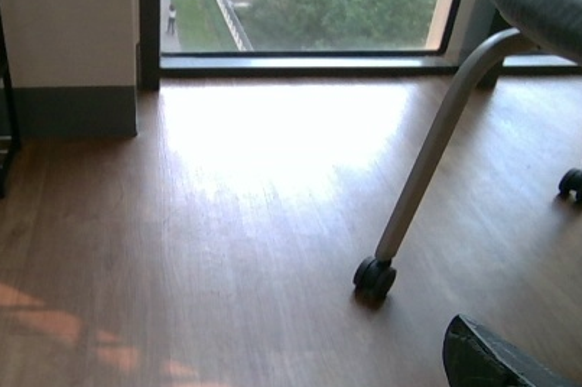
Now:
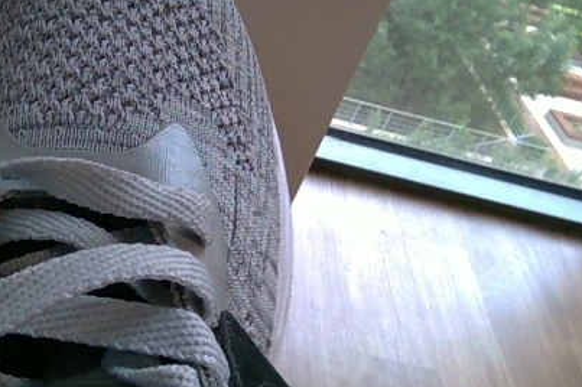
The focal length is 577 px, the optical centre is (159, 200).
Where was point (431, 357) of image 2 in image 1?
hidden
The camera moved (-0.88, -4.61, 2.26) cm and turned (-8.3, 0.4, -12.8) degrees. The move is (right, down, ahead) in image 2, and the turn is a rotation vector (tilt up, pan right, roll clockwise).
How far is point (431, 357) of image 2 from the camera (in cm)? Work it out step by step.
In image 1: hidden, so can't triangulate
Depth: about 76.6 cm
